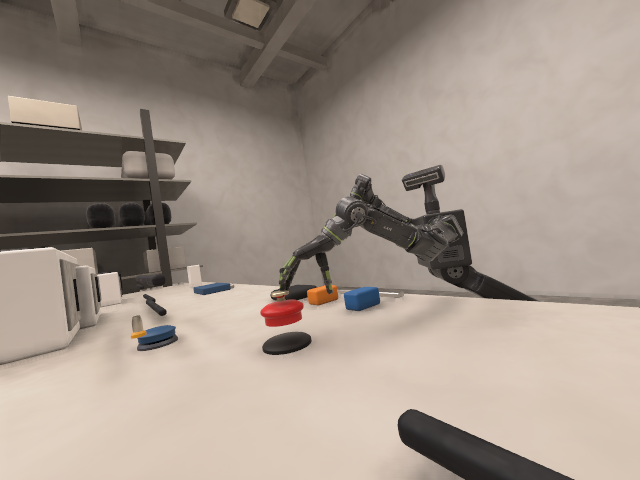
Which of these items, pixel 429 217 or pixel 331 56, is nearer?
pixel 429 217

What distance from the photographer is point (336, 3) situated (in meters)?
4.85

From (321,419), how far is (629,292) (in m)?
4.00

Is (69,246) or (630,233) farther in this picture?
(69,246)

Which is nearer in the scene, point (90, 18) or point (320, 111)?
point (90, 18)

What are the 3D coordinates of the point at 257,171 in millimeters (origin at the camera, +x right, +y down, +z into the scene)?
(-1406, -1541, 6173)

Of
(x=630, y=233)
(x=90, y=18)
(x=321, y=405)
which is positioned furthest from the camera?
(x=90, y=18)

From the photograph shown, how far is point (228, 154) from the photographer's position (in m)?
5.81

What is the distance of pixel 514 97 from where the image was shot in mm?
3396

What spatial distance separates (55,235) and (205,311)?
10.000ft

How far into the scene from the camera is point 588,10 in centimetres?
282.6

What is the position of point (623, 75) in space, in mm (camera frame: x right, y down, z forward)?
(2971, -1610, 2686)

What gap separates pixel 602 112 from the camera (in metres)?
2.82

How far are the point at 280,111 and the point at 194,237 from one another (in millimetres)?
3719

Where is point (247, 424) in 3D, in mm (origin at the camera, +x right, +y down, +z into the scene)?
(-99, 251, 373)

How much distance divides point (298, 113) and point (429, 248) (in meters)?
7.08

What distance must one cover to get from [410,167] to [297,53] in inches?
128.78

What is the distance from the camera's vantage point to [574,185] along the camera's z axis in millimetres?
3046

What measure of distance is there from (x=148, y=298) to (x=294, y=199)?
5088 mm

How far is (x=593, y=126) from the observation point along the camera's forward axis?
2.88 meters

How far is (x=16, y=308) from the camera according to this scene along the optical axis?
89.5cm

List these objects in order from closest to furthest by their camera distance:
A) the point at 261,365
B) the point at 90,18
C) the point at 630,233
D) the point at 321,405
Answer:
the point at 321,405
the point at 261,365
the point at 630,233
the point at 90,18

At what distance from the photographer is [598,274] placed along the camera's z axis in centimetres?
296.8
